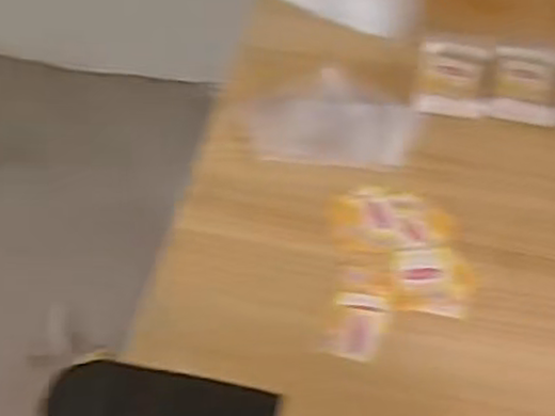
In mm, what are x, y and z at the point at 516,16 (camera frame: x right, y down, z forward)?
(243, -195, 752)

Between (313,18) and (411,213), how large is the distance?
0.717 ft

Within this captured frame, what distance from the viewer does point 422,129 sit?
0.642 m

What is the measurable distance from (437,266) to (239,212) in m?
0.160

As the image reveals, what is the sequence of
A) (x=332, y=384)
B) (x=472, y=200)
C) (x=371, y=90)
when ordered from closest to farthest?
(x=332, y=384), (x=472, y=200), (x=371, y=90)

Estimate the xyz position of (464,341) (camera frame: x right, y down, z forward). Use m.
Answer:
(0.136, 0.097, 0.544)

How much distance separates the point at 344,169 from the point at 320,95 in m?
0.078

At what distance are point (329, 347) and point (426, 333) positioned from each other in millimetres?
71

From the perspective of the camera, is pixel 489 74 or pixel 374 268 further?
pixel 489 74

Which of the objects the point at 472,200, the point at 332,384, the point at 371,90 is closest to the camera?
the point at 332,384

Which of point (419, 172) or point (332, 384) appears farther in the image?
point (419, 172)

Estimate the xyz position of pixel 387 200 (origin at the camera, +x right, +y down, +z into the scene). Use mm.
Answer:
(90, -7, 612)

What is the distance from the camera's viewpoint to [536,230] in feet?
1.909

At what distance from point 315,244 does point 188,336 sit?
11.9 centimetres

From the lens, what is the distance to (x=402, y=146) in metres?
0.636

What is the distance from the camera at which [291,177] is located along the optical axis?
628 millimetres

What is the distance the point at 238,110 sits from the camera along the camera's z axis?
0.660 metres

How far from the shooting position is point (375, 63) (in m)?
0.679

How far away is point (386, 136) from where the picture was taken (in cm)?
64.3

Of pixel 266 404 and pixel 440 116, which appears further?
pixel 440 116

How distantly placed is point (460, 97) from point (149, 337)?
0.328m

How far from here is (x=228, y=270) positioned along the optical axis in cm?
57.9

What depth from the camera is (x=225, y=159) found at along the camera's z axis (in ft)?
2.095
